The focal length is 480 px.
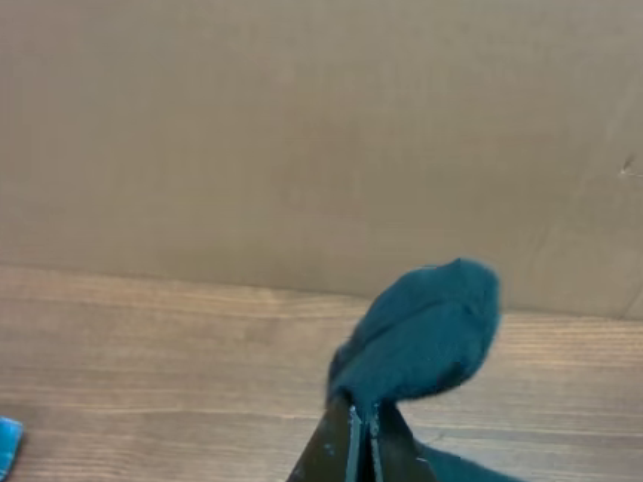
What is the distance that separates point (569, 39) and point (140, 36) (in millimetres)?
344

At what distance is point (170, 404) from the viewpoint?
0.48 metres

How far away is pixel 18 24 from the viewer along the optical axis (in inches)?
16.03

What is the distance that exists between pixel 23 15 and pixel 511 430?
0.56 meters

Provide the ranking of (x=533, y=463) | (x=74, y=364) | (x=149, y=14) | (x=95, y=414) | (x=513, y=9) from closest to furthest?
(x=513, y=9)
(x=149, y=14)
(x=533, y=463)
(x=95, y=414)
(x=74, y=364)

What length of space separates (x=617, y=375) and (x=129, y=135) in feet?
1.88

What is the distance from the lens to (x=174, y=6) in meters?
0.39

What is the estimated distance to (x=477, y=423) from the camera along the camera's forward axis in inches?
18.50

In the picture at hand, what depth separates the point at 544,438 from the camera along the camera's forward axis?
0.46m

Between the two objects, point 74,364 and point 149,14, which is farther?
point 74,364

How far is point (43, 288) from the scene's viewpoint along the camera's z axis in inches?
23.01

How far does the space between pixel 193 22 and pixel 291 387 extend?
0.35 meters

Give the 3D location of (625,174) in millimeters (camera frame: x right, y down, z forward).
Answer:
(299, -66, 447)

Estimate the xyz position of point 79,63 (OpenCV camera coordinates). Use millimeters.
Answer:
(-201, -149, 424)

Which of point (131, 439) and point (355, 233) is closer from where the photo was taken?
point (131, 439)

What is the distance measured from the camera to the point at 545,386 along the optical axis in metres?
0.50

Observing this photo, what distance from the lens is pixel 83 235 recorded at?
56.5 cm

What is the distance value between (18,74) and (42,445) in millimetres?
325

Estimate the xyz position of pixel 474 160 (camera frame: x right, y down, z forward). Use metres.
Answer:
(0.148, -0.077, 0.454)

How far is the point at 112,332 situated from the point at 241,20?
0.35 meters

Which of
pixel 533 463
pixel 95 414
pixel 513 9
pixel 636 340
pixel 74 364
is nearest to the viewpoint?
pixel 513 9

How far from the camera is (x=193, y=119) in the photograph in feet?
1.48

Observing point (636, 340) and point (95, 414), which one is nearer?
point (95, 414)
